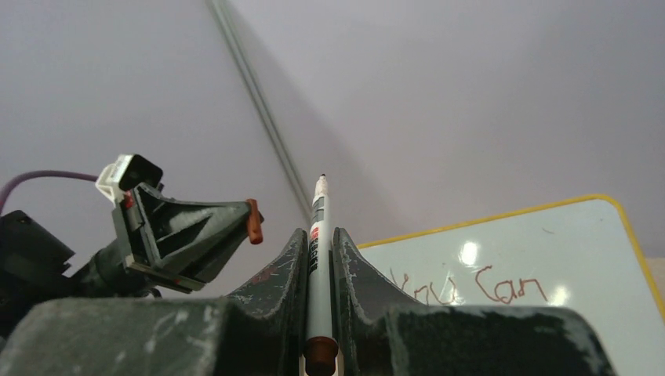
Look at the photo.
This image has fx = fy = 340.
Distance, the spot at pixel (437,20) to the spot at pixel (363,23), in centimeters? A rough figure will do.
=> 16 cm
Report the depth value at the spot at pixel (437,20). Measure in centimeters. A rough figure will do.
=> 64 cm
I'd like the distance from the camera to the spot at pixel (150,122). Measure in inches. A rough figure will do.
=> 30 in
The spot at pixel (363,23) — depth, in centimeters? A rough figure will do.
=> 72 cm
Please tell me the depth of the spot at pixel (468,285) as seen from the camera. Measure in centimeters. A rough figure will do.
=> 44 cm
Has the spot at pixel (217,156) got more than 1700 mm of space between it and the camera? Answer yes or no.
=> no
